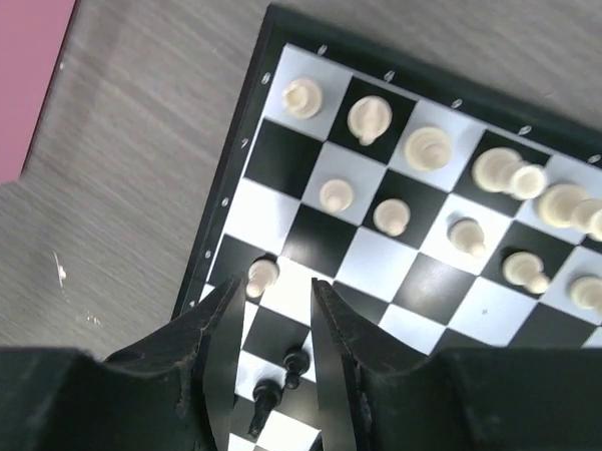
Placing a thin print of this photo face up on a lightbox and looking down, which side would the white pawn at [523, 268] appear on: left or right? right
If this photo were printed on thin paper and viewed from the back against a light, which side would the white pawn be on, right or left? left
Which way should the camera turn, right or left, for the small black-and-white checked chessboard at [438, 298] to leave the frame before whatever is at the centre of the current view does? left
